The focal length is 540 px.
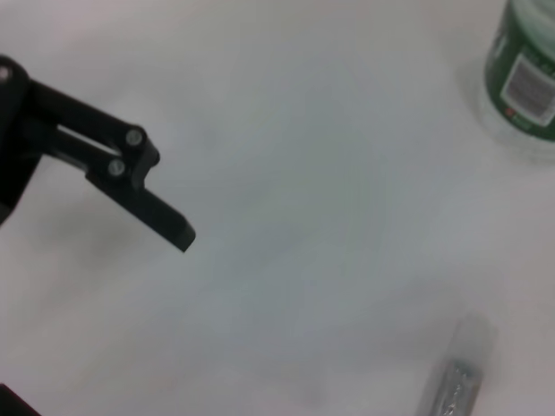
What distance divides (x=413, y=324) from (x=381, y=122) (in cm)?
9.3

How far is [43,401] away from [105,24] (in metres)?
0.19

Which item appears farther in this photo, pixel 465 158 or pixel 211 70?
pixel 211 70

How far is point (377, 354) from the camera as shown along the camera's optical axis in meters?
0.23

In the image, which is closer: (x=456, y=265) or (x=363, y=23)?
(x=456, y=265)

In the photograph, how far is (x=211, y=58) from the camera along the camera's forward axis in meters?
0.28

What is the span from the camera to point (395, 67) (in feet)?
0.86

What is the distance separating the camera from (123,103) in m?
0.28

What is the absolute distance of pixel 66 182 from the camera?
27.6 cm

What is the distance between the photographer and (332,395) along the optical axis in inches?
8.82

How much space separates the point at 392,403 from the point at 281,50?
0.17 m

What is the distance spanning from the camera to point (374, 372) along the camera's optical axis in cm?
22.3

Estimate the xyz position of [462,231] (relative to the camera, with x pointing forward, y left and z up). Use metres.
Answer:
(0.233, -0.080, -0.010)

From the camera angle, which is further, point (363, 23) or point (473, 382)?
point (363, 23)

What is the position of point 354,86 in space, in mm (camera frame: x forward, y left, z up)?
(262, -37, 59)

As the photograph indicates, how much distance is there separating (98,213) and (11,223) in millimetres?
47

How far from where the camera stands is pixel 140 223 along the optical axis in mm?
262

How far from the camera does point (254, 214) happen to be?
0.25 metres

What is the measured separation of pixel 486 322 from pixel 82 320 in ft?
0.58

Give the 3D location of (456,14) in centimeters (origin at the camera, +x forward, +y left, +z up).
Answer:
(26.3, -8.7, 9.4)

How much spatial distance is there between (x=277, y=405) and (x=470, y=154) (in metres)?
0.14
